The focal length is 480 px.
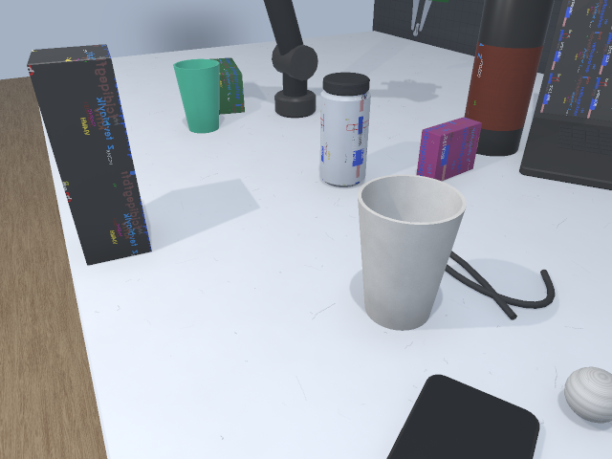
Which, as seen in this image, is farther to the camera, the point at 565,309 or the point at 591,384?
the point at 565,309

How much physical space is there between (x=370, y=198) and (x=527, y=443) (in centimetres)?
20.6

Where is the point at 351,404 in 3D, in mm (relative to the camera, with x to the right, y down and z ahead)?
(32, 125, 340)

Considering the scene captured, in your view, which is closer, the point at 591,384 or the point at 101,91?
the point at 591,384

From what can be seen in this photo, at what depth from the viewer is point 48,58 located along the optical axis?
397mm

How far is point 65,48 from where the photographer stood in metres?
0.434

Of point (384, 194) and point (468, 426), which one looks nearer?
point (468, 426)

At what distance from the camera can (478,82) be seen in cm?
68.7

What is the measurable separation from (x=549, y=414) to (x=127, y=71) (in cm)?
116.7

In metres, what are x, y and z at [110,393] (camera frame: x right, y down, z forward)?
(-0.143, 0.120, 0.350)

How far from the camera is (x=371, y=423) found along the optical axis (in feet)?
1.074

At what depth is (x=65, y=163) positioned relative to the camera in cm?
42.8

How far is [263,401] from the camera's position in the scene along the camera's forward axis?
343mm

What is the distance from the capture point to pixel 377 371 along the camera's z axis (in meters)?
0.366

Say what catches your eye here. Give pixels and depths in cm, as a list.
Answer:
- cup (405, 247): 34.8 cm
- box (91, 148): 43.1 cm

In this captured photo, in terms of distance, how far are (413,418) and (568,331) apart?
17.4 cm

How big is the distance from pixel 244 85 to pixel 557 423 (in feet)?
3.014

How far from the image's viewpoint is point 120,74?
1156 millimetres
